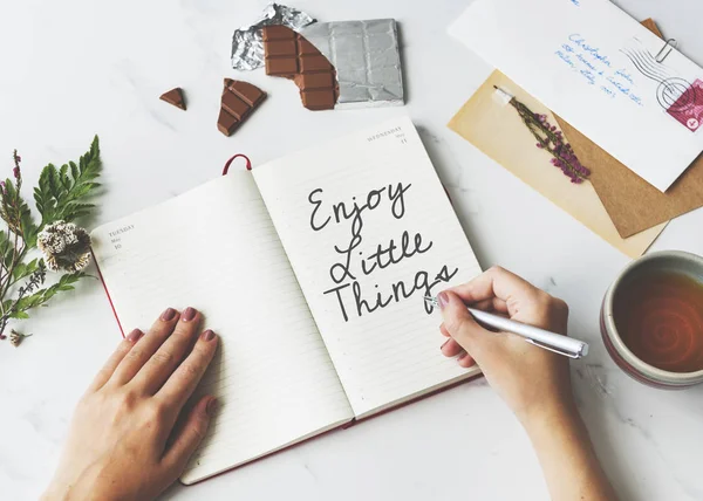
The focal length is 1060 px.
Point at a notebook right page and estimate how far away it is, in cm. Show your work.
Pixel: (372, 258)
Edges: (343, 138), (407, 398)
Span in pixels = √((407 - 343)² + (398 - 138)²) = 268 px
True span ≈ 21.5 cm
Distance from the camera = focal length × true span / span in pixels = 1060 × 21.5 / 268 = 85.0 cm
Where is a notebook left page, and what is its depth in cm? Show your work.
Pixel: (233, 304)
Edges: (165, 204), (299, 440)
Span in pixels = √((299 - 165)² + (440 - 204)²) = 271 px
True span ≈ 21.5 cm
Distance from the camera = focal length × true span / span in pixels = 1060 × 21.5 / 271 = 84.1 cm
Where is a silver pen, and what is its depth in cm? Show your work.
Pixel: (527, 333)
Edges: (424, 299), (587, 352)
Span in pixels = √((587 - 424)² + (352 - 299)²) = 171 px
True span ≈ 12.1 cm
Distance from the camera = focal length × true span / span in pixels = 1060 × 12.1 / 171 = 75.0 cm
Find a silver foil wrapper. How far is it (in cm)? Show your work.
Pixel: (362, 60)
Edges: (329, 22), (400, 105)
Span in pixels = √((400 - 329)² + (105 - 22)²) = 109 px
True span ≈ 9.2 cm
Distance from the camera = focal length × true span / span in pixels = 1060 × 9.2 / 109 = 89.5 cm
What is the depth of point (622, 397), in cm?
84.1
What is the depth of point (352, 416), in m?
0.82
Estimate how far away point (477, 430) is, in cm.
83.7
